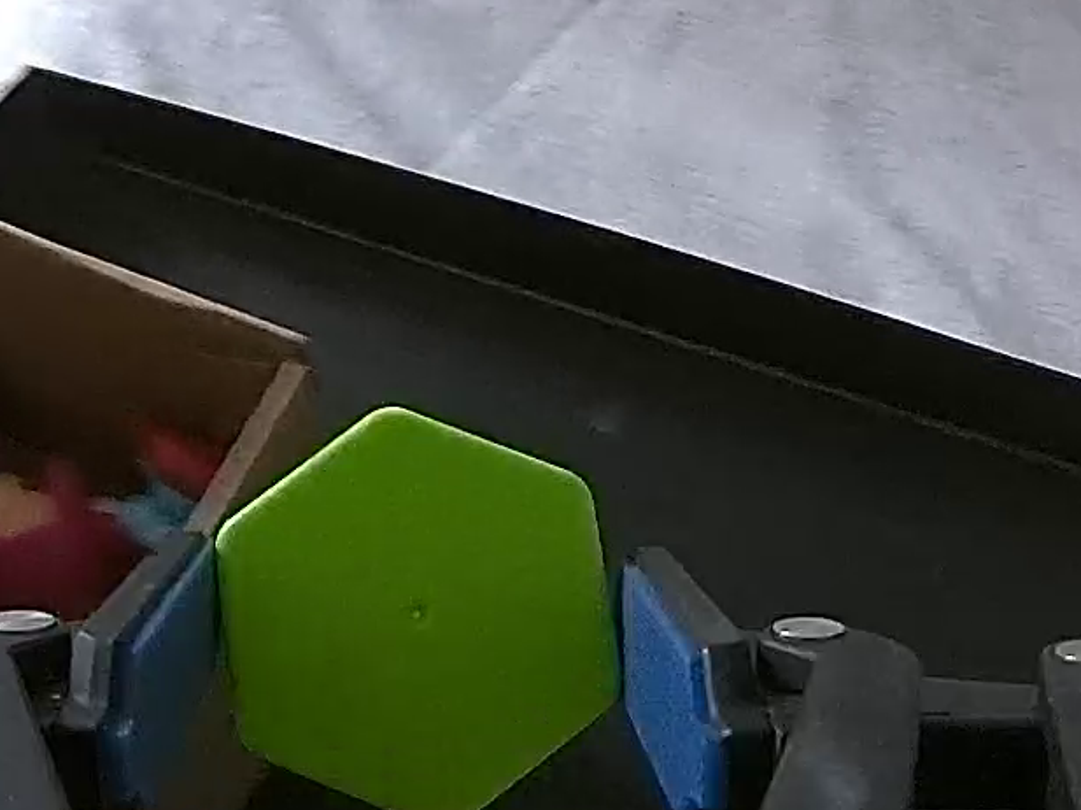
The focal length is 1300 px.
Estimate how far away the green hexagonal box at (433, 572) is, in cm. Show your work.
Actual size ≈ 4.1 cm
Edges: (347, 796), (486, 438)
Size in pixels = √((486 - 347)² + (796 - 438)²) = 384 px
Distance = focal length × actual size / size in pixels = 1300 × 4.1 / 384 = 13.9 cm
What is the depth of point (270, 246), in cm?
39.8
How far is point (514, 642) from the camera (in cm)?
13.2
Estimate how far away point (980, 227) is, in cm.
40.2
